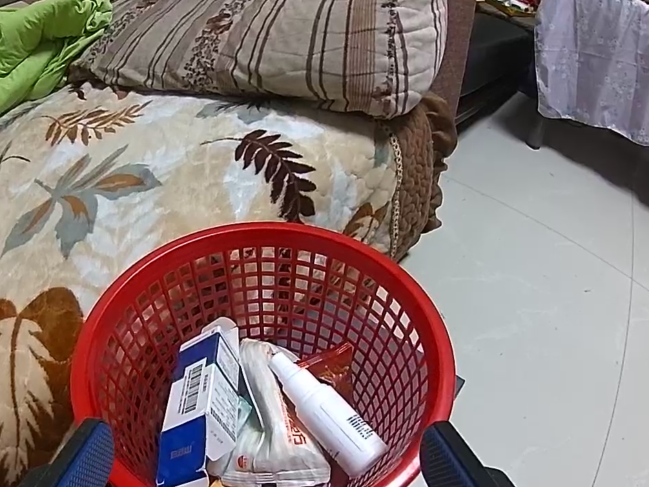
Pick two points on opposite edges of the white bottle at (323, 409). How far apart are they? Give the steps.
True size ≈ 3.0 cm
Opposite edges: (304, 426), (340, 394)
Apparent size = sqrt((340 - 304)^2 + (426 - 394)^2) = 48 px
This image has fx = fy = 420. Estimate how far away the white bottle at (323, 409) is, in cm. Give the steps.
Distance = focal length * true size / apparent size = 420 * 3.0 / 48 = 26.2 cm
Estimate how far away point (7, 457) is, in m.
0.225
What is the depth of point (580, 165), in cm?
127.1
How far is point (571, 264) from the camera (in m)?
0.904
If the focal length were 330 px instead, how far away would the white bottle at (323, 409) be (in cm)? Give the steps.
Distance = focal length * true size / apparent size = 330 * 3.0 / 48 = 20.6 cm
